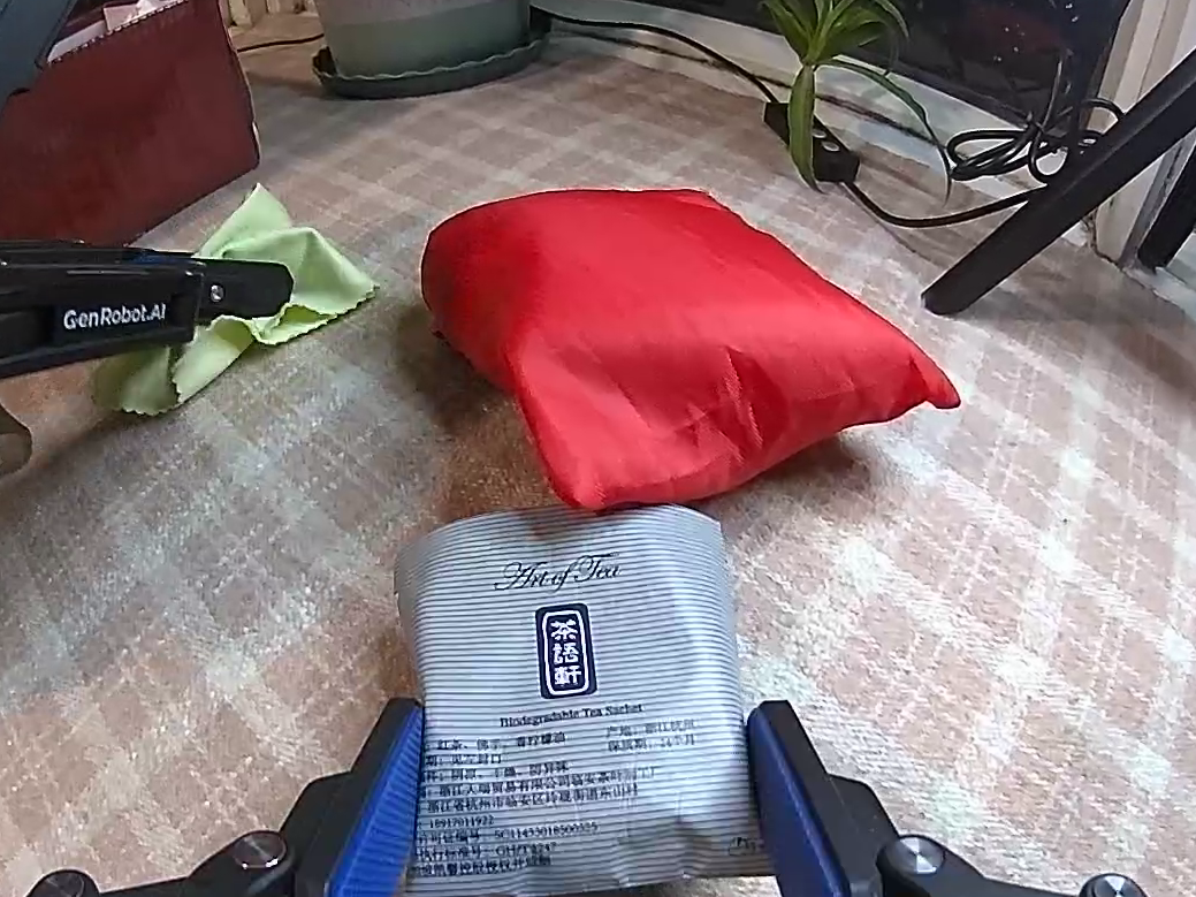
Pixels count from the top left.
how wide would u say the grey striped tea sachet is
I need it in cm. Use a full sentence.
A gripper closing on the grey striped tea sachet needs an opening of about 5.3 cm.
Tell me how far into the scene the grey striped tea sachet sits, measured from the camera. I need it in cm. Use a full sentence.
Looking through the camera, the grey striped tea sachet is about 11.7 cm away.
